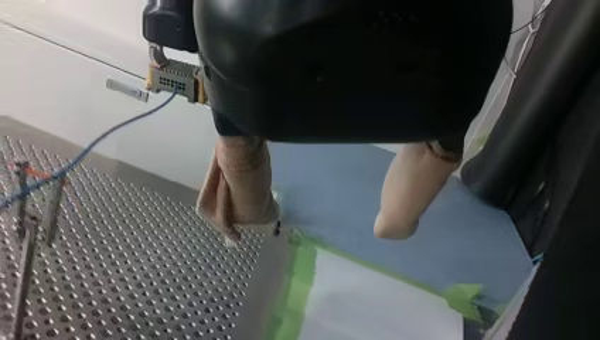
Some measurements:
### For my depth test, please say which of the surface at (x=420, y=276) and the surface at (x=6, y=109) is the farther object. Return JSON.
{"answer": "surface at (x=6, y=109)"}

### I'd like the distance from the camera to the surface at (x=208, y=145). I need it in m. Return JSON.
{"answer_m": 1.181}

### Determine the distance from the surface at (x=6, y=109) to the surface at (x=92, y=262). I need it in m. Return JSON.
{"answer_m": 0.932}

### Say the depth of the surface at (x=65, y=156). I need it in m. Return JSON.
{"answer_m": 0.678}

### Compute the depth of the surface at (x=170, y=233) in camera coordinates. I need it in m. Return JSON.
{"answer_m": 0.598}

